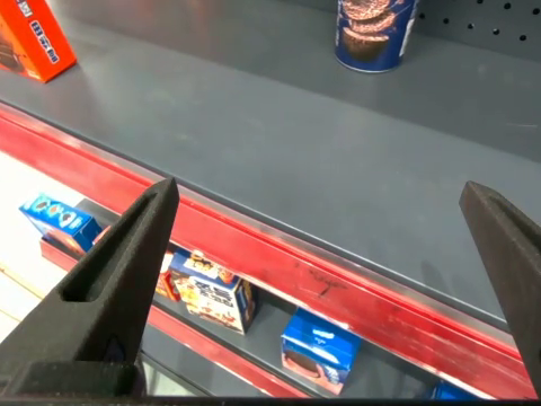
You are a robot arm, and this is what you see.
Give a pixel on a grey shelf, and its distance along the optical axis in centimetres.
(309, 124), 33.0 cm
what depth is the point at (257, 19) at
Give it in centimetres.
Looks like 45.2 cm.
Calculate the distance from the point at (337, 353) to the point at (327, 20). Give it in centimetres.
It comes to 41.7 cm.
